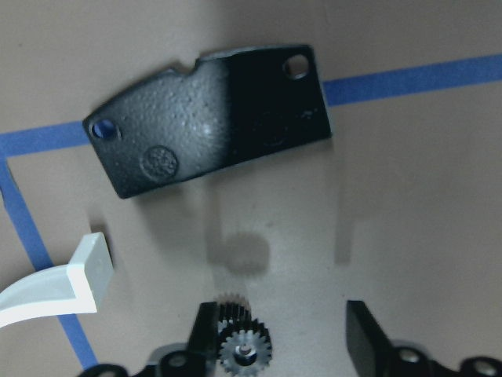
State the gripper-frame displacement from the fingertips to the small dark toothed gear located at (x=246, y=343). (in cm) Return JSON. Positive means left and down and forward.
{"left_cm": 1.6, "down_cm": 1.6, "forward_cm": 0.9}
